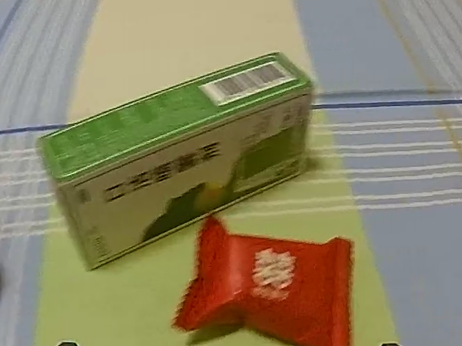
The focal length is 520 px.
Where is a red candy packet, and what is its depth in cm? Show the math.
Pixel: (288, 289)
Endpoints: (196, 272), (349, 298)
Apparent size = √((349 - 196)² + (298 - 272)²) = 155 px
Real size ≈ 5.9 cm
Depth = focal length · real size / apparent size = 520 · 5.9 / 155 = 19.8 cm
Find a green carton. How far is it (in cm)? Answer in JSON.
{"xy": [139, 171], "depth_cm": 19.2}
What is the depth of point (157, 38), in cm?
32.1
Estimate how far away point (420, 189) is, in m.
0.244
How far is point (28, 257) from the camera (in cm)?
22.2
